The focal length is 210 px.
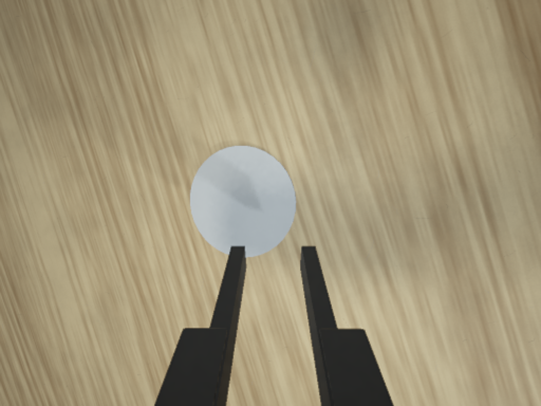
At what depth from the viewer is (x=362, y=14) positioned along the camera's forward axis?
159 millimetres

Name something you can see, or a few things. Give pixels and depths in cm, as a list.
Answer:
- coaster [243,200]: 19.0 cm

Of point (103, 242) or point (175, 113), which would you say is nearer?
point (175, 113)

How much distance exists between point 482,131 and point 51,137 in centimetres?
41.1

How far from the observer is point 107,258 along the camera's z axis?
0.782 ft

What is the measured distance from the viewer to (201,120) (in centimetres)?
19.7

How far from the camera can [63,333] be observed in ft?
0.872

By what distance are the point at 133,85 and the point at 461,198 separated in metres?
0.304

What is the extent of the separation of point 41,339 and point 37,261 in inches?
4.19

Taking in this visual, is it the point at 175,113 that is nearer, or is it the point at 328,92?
the point at 328,92

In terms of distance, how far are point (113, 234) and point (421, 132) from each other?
1.011ft

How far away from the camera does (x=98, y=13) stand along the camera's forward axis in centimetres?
21.2

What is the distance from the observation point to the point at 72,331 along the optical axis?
0.262m

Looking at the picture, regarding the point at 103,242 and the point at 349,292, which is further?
the point at 103,242

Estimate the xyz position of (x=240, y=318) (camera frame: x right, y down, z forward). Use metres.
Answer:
(-0.029, 0.113, 0.207)

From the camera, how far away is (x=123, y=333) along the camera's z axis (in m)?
0.243

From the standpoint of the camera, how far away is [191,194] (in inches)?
7.95

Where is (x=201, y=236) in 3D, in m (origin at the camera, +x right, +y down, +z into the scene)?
(-0.068, 0.033, 0.208)
